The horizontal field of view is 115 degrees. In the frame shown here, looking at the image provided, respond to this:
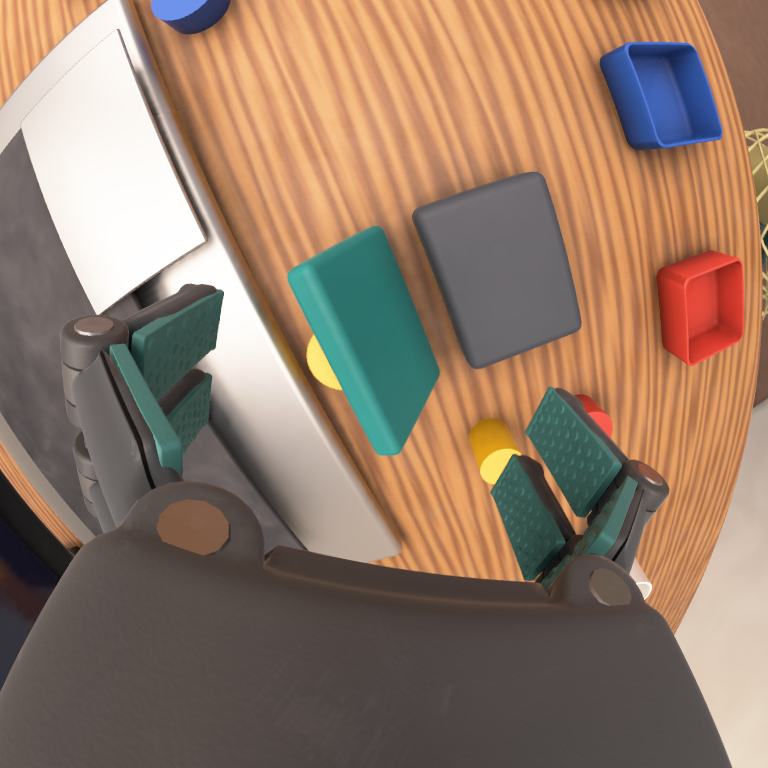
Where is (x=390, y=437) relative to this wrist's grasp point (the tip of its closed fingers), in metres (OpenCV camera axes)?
(0.007, 0.025, 0.102)

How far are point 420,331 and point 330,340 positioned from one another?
98mm

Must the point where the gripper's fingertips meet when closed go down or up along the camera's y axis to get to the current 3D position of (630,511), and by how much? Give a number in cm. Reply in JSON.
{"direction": "down", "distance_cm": 2.0}

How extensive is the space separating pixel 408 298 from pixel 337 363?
9.1cm

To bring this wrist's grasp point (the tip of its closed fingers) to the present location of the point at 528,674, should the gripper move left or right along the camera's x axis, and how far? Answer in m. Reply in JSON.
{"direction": "right", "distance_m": 0.018}

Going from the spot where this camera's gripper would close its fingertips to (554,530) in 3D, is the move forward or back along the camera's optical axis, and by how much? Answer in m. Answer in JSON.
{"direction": "back", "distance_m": 0.026}

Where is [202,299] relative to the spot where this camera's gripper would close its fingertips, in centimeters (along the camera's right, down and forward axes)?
(-4.8, -3.1, -3.1)

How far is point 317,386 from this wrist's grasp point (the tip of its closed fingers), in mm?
214

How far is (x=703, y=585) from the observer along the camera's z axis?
837 millimetres

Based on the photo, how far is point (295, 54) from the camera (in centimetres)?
21.0

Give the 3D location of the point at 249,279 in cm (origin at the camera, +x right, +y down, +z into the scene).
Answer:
(-10.3, -8.0, 27.5)

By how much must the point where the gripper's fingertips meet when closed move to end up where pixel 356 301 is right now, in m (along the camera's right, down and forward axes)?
(-0.012, -0.054, 0.086)

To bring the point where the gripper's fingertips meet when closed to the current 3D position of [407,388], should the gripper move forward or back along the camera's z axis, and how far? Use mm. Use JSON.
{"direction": "forward", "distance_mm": 125}

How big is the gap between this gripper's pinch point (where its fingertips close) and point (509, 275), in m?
0.177

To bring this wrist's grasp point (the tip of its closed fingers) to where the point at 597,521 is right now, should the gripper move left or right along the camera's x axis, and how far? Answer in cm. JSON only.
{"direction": "right", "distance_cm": 5.0}

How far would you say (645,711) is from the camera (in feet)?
0.078

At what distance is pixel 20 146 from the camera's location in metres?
0.172

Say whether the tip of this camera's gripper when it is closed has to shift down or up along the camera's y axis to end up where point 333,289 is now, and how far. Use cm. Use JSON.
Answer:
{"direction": "up", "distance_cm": 5.7}

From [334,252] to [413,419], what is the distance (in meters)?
0.119

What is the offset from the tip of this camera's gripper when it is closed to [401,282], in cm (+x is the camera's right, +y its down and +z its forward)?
(1.6, -7.9, 13.8)
